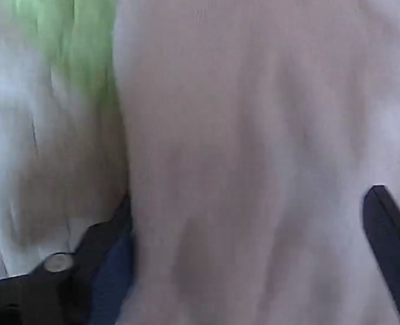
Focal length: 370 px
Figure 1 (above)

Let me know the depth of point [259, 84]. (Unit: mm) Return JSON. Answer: {"result_mm": 139}
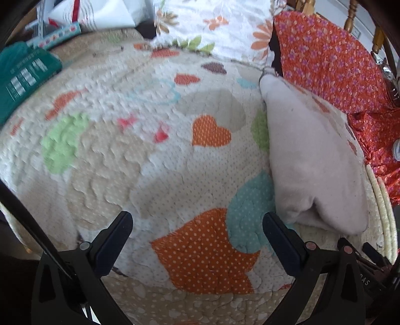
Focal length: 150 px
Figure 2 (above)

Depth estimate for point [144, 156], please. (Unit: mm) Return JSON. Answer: {"result_mm": 154}
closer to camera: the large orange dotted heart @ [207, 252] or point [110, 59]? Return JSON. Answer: {"result": "large orange dotted heart @ [207, 252]"}
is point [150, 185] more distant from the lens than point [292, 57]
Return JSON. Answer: {"result": false}
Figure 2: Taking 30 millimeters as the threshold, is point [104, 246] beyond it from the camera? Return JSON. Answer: {"result": true}
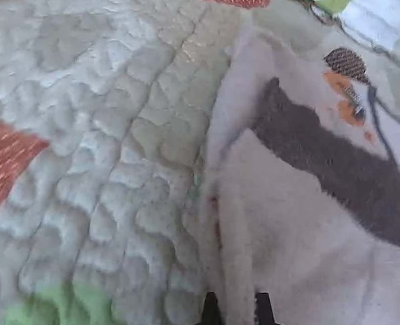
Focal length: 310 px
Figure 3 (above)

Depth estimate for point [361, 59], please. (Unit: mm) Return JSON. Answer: {"result_mm": 332}
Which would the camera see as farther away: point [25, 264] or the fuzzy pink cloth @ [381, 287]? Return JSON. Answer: {"result": "fuzzy pink cloth @ [381, 287]"}
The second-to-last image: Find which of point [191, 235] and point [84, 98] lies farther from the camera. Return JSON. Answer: {"result": "point [84, 98]"}
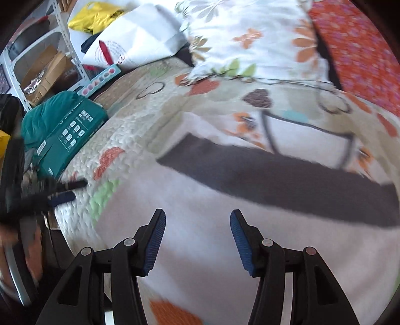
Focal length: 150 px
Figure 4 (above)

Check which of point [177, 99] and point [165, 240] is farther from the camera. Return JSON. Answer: {"result": "point [177, 99]"}
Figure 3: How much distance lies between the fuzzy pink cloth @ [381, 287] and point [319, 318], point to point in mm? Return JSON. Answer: {"result_mm": 55}
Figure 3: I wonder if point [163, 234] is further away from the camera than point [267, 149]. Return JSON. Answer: {"result": false}
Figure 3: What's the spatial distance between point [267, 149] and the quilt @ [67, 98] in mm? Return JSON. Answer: {"result_mm": 125}
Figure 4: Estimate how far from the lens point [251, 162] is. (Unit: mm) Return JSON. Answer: {"result_mm": 208}
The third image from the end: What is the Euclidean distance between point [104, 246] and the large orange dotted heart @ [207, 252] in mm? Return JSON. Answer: {"result_mm": 85}
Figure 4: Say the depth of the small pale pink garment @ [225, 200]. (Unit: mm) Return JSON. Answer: {"result_mm": 187}
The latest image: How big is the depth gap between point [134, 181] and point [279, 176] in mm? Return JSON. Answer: {"result_mm": 63}
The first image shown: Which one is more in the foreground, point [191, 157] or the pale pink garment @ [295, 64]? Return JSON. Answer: {"result": "point [191, 157]"}
